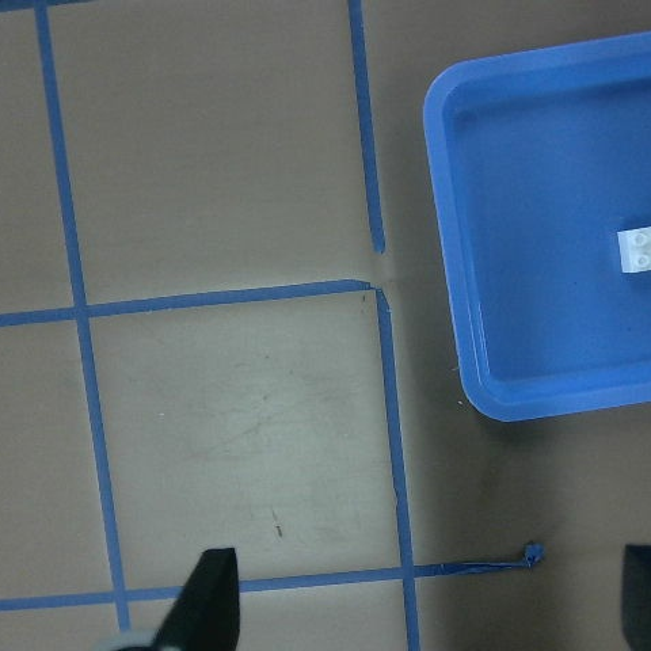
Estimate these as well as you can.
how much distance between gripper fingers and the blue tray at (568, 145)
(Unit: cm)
Around 40.3cm
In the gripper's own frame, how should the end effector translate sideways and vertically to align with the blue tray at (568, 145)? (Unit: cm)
13.0cm to the right, then 16.3cm up
